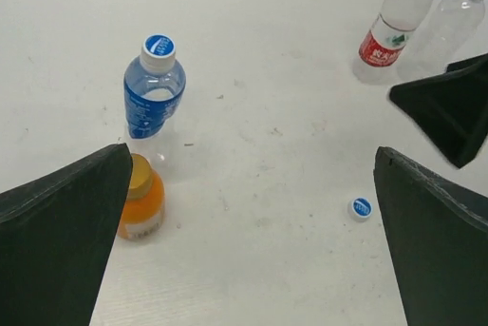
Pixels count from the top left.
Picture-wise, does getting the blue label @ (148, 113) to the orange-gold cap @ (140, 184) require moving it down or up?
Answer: down
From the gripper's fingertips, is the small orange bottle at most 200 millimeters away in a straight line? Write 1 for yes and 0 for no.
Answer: 0
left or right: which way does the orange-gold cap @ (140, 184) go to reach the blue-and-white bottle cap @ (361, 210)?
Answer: right
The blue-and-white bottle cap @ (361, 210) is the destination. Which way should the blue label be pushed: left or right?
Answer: right
